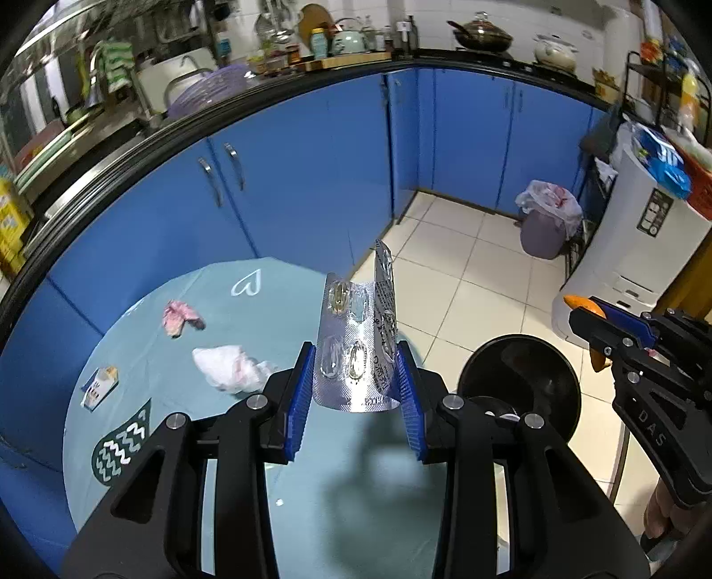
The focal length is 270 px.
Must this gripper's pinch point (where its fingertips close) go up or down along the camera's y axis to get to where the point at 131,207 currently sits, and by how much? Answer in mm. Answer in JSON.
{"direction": "up", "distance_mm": 163}

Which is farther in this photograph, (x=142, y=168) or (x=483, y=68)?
(x=483, y=68)

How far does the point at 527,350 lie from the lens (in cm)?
40.8

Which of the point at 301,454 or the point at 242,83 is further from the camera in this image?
the point at 242,83

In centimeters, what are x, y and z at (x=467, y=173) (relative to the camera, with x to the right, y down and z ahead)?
(58.4, -59.0, 125.7)

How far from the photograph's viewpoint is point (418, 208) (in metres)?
1.431

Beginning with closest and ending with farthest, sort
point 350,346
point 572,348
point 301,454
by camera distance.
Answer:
point 350,346 < point 301,454 < point 572,348

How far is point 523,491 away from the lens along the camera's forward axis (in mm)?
44

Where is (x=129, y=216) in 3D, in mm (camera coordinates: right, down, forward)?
(-367, -115, 324)

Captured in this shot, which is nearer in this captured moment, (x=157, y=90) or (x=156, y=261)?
(x=156, y=261)

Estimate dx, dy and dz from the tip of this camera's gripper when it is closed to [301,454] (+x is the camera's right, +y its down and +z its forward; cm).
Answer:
(-4.5, 10.8, 7.1)

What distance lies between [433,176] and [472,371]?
4.101 ft

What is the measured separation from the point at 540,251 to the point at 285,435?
4.509 feet

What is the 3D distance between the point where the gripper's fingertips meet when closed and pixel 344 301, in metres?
0.029

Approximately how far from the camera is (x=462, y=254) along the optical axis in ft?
3.853

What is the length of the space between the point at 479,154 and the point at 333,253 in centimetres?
89.0

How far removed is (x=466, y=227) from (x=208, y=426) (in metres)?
1.412

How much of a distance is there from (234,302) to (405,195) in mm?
1191

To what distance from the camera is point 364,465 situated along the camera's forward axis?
19.1 cm

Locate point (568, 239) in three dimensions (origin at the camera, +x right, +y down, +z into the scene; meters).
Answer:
(1.006, -0.221, 0.991)

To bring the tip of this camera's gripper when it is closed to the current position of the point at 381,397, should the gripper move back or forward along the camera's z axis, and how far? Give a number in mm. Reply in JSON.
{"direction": "back", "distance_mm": 25}

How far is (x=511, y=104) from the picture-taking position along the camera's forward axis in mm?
863

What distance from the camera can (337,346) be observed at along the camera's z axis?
12.4cm

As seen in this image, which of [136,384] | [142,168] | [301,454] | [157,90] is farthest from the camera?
[157,90]

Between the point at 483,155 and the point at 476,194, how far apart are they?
0.787 ft

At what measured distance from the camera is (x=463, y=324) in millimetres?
942

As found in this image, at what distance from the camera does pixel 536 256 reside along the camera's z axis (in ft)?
3.660
